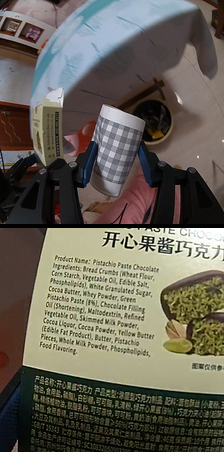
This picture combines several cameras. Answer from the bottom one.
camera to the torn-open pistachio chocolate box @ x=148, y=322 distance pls The estimated depth of the torn-open pistachio chocolate box @ x=148, y=322 from the camera is 0.093 m.
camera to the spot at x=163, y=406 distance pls The estimated depth of the spot at x=163, y=406 from the camera is 0.093 m.
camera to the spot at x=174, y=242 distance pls The estimated depth of the spot at x=174, y=242 from the camera is 0.092 m.
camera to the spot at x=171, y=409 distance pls The estimated depth of the spot at x=171, y=409 from the camera is 0.092 m.
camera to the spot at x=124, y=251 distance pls The estimated depth of the spot at x=124, y=251 from the camera is 0.094 m.
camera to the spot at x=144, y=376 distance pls The estimated depth of the spot at x=144, y=376 from the camera is 0.093 m.
